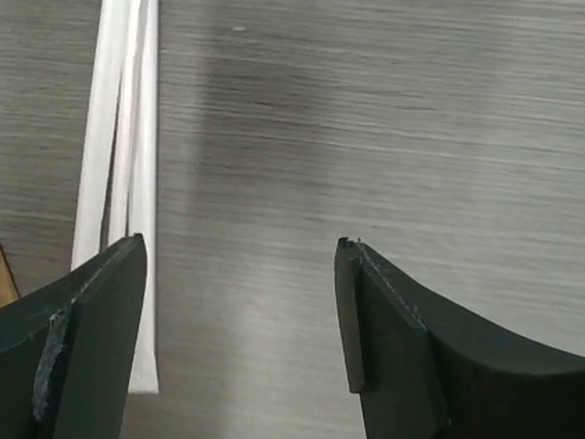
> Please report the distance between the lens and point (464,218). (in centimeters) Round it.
23 cm
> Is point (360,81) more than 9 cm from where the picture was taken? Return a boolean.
True
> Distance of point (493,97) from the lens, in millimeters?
215 mm
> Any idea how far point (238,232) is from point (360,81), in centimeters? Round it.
8 cm
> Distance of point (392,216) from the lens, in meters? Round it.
0.23 m
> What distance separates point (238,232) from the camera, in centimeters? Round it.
23 cm
